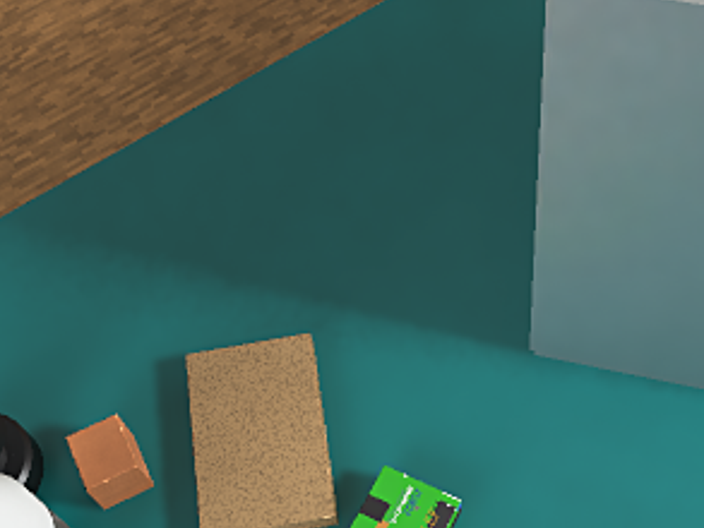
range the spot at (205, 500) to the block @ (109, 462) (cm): 8
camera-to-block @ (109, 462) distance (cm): 94
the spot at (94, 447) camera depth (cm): 94
